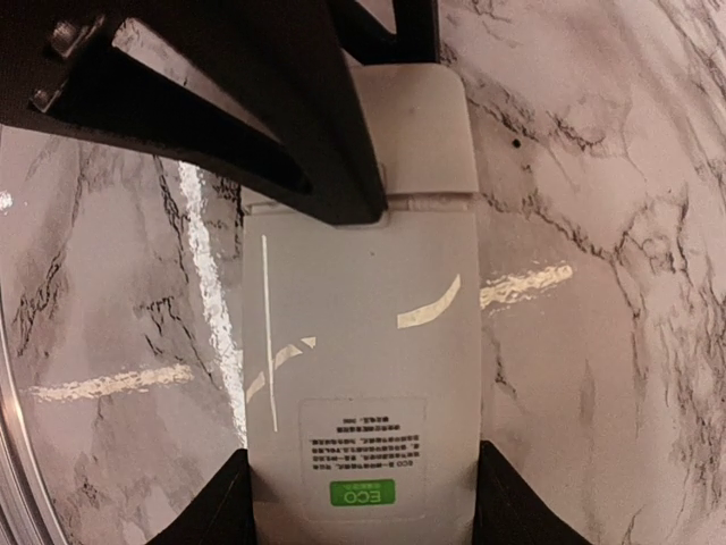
Depth estimate for the point at <490, 493>, please.
=> 76 millimetres
Check: the point at <513, 321> nearer than 66 millimetres to camera?
=> no
How far from the camera would you say the point at <454, 170> is?
=> 83 millimetres
Say the depth of the point at <642, 471>.
=> 93 millimetres
camera to the point at <402, 126> distance pls
=> 84 millimetres
I'd like the distance from the camera to the point at <60, 376>.
=> 102 millimetres
Tell me how far into the scene the point at <574, 295> sits, measured from the camera.
=> 100 millimetres
Could you work out the distance between the point at <60, 376> and the point at <574, 295>?
=> 164 millimetres
